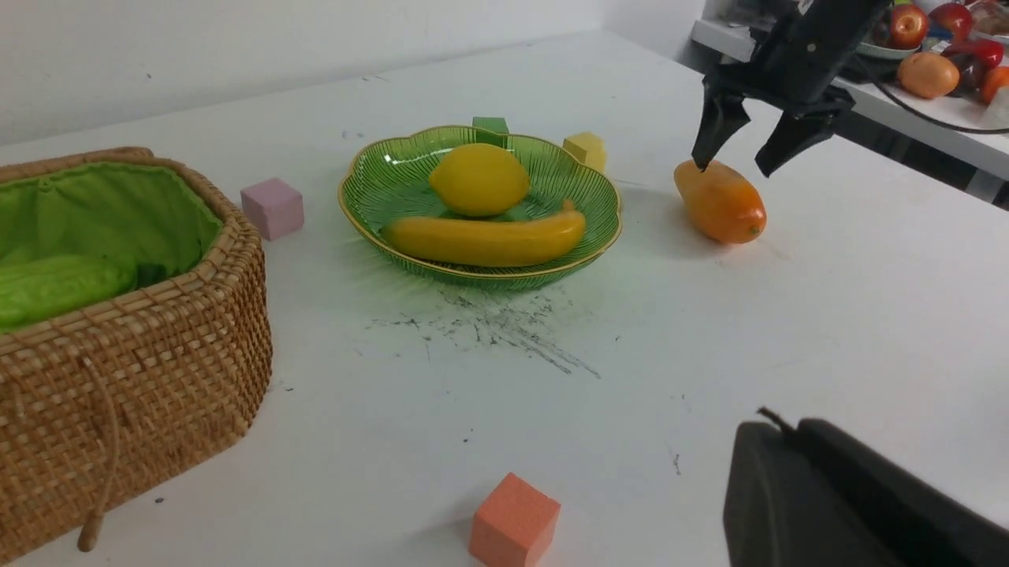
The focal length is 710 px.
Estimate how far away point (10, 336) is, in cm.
31.7
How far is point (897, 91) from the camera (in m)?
1.20
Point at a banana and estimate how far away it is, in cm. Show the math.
Location: (474, 242)
Endpoints: (396, 249), (585, 229)
Span in the image = √((585 - 396)² + (249 - 229)²) = 190 px
Actual span ≈ 15.9 cm
Distance from the camera = focal length × actual span / span in the image = 710 × 15.9 / 190 = 59.4 cm
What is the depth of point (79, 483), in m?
0.37
